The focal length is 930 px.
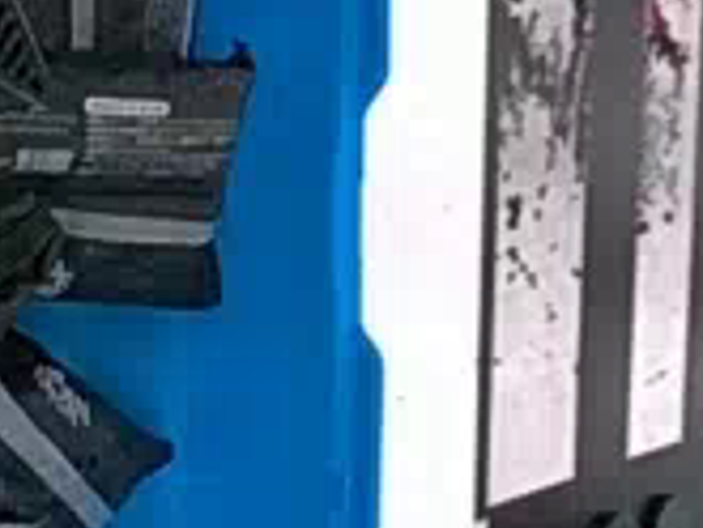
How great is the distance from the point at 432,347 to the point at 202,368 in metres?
0.159

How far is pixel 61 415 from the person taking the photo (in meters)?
0.245

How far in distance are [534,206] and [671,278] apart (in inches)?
33.01

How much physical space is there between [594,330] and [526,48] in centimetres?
73.2

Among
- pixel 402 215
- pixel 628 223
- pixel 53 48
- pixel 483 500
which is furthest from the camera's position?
pixel 628 223

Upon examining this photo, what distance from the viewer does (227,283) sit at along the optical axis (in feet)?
1.038

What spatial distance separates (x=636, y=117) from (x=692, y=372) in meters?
0.886

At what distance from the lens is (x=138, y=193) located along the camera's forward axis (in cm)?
25.9

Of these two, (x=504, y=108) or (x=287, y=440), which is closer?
(x=287, y=440)

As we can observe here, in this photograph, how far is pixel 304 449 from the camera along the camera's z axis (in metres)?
0.302

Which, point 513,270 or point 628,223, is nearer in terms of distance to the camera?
point 513,270

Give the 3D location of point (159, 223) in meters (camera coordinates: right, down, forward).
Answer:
(-0.055, -0.011, 0.271)

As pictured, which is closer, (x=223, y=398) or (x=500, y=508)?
(x=223, y=398)

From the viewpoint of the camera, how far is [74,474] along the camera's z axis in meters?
0.246

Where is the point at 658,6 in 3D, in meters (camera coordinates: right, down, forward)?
(0.837, -0.697, 2.560)

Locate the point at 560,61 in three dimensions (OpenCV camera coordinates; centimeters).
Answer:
(47.5, -45.5, 213.3)

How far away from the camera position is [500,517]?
197.7cm

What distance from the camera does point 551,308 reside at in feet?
6.974

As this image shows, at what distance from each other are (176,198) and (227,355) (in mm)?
70

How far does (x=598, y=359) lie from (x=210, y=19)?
84.75 inches

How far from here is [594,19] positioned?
2.265m

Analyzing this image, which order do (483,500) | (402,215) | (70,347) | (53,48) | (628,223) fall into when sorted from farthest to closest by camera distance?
(628,223), (483,500), (402,215), (70,347), (53,48)

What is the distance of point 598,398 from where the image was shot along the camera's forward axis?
233.9 cm
